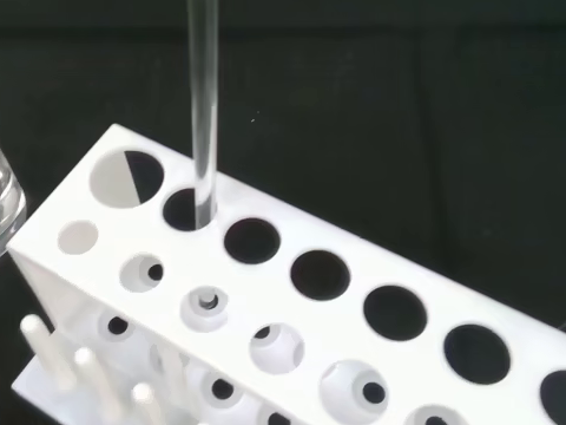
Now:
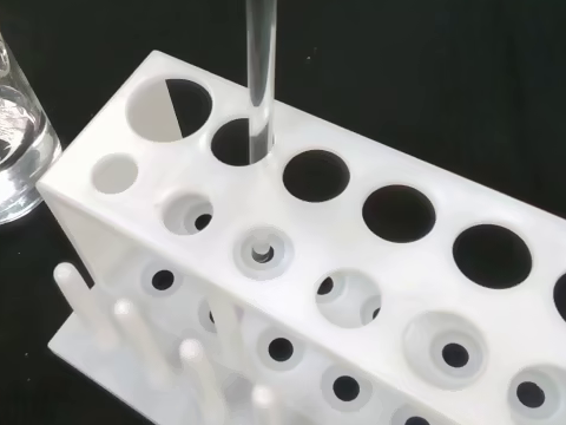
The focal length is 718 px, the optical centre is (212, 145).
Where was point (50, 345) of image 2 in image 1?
[13, 386]
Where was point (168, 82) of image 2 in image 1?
[126, 153]
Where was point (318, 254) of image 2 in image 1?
[252, 310]
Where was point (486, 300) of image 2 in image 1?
[389, 350]
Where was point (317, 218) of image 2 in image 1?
[252, 279]
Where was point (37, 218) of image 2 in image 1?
[1, 267]
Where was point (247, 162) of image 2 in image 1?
[193, 228]
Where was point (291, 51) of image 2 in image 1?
[237, 113]
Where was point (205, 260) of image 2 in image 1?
[156, 315]
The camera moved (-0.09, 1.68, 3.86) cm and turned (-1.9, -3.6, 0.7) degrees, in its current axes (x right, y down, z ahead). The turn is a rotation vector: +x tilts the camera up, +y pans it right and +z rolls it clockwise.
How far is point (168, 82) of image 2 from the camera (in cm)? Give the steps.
In image 1: (126, 153)
Lens distortion: small
Without the rotation = (126, 153) rotated by (1.9, 3.6, -0.7) degrees = (171, 130)
Parallax in y = 130 − 82 = 48 px
Pixels from centre = 130 − 145 = -15 px
Depth = (focal length × move down − pixels from centre × move ahead) ÷ parallax = (718 × 1.68 − (-15) × 3.86) ÷ 48 = (1206.24 − (-57.9)) ÷ 48 = 1264.14 ÷ 48 = 26.3 cm
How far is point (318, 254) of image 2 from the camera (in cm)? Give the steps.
In image 1: (252, 310)
Lens distortion: small
Without the rotation = (252, 310) rotated by (1.9, 3.6, -0.7) degrees = (299, 285)
Parallax in y = 285 − 254 = 31 px
Pixels from centre = 285 − 145 = 140 px
Depth = (focal length × move down − pixels from centre × move ahead) ÷ parallax = (718 × 1.68 − 140 × 3.86) ÷ 31 = (1206.24 − 540.4) ÷ 31 = 665.84 ÷ 31 = 21.5 cm
